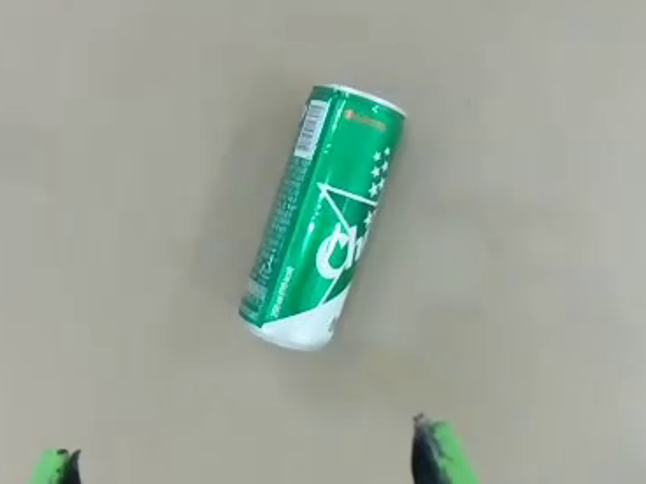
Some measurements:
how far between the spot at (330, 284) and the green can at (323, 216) 3.5cm
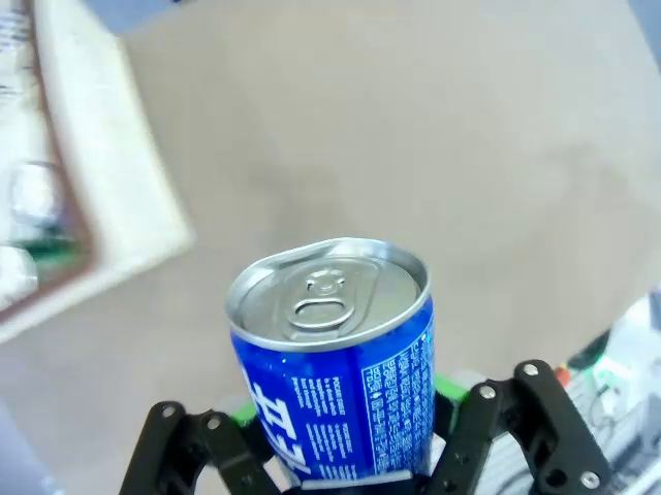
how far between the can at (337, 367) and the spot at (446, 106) 38.3cm
